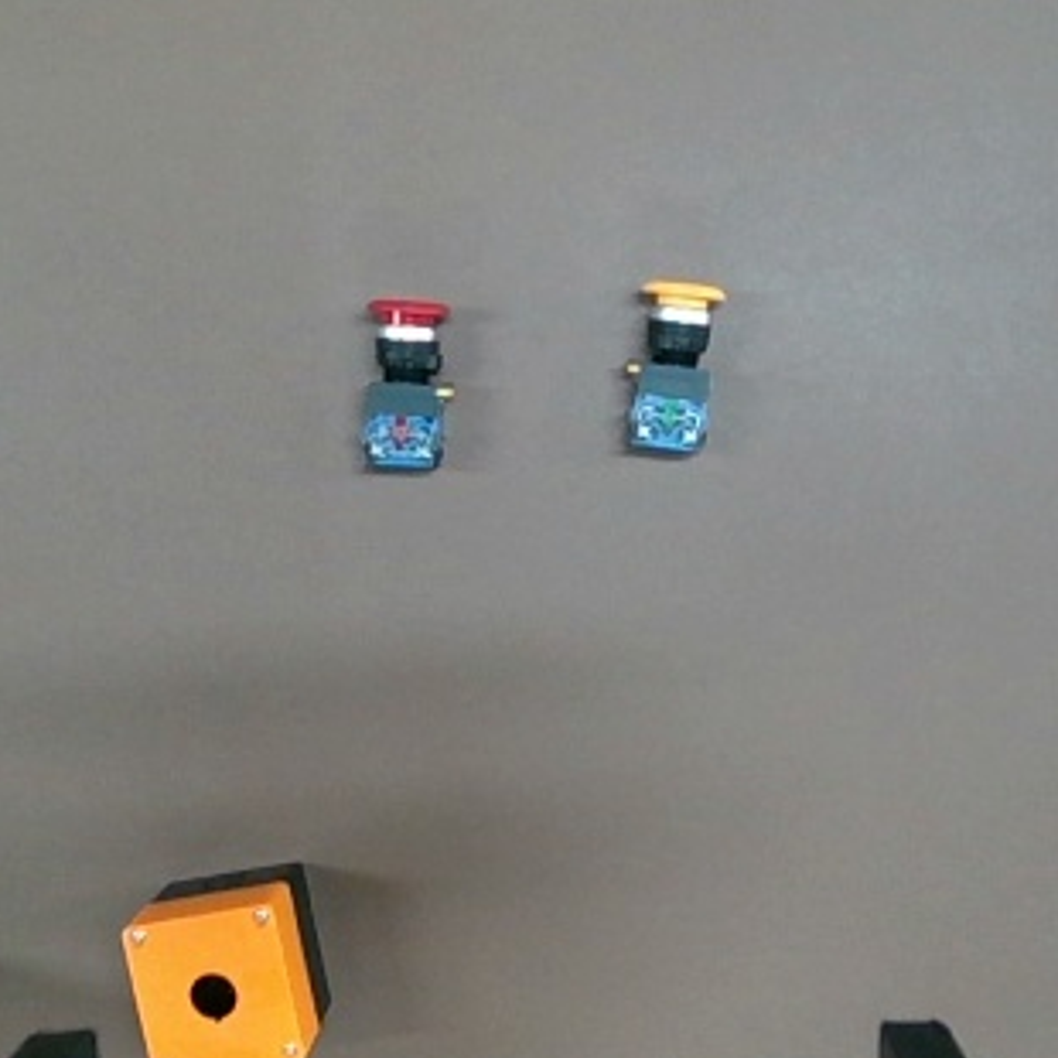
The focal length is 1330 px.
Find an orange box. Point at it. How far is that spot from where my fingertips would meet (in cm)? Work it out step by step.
Where the fingertips would meet: pixel (490, 1049), depth ≈ 16.4 cm
Orange box: pixel (223, 953), depth ≈ 59.9 cm
Ahead = object depth - fingertip depth = 59.9 - 16.4 = 43.5 cm
Right of the fingertips ≈ -15.0 cm
Down from the fingertips ≈ 11.6 cm
Total distance = sqrt(ahead^2 + right^2 + down^2) = sqrt(43.5^2 + (-15.0)^2 + 11.6^2) = 47.5 cm
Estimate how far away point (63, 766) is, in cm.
65.7
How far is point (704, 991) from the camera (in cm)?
66.3
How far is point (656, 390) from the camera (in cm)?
60.9
